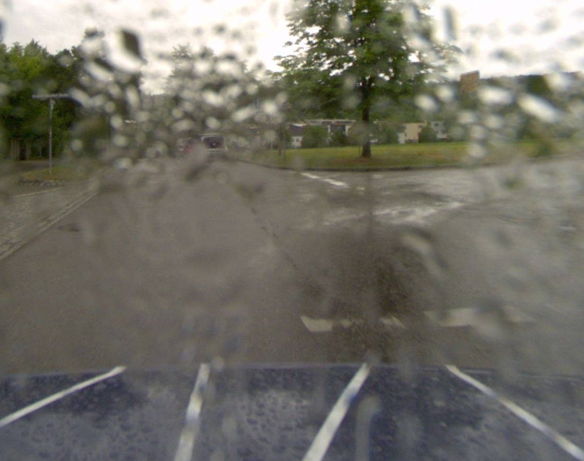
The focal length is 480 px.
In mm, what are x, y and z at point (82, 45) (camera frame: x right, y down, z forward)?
(-10626, -9166, 21652)

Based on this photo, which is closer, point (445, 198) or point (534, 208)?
point (534, 208)

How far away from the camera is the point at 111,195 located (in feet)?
39.3

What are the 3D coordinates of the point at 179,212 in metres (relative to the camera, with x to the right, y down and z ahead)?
(-2.26, -0.34, 9.37)

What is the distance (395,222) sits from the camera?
8583 millimetres

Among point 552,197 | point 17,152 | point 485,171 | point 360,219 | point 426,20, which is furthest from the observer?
point 17,152

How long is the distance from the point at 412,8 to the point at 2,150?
77.2 feet

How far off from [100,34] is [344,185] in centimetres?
1761

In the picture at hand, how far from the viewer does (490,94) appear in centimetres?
1586

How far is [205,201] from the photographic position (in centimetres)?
1081

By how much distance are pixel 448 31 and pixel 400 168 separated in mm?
4836

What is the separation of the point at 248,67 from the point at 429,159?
18.5 m

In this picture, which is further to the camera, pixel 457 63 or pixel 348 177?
pixel 457 63

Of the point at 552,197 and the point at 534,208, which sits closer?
the point at 534,208

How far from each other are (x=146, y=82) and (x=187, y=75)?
61.4ft

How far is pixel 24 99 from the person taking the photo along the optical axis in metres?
22.2

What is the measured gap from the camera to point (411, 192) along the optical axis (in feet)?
38.2

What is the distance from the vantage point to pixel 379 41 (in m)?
15.9

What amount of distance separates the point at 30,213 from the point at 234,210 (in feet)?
14.1

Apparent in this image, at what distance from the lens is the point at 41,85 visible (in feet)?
75.3

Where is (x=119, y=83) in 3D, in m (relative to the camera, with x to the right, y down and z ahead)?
(-8.45, -7.05, 21.58)

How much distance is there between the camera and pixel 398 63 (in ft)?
53.3

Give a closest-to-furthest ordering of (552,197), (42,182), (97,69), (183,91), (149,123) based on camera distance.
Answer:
(552,197) < (42,182) < (97,69) < (183,91) < (149,123)
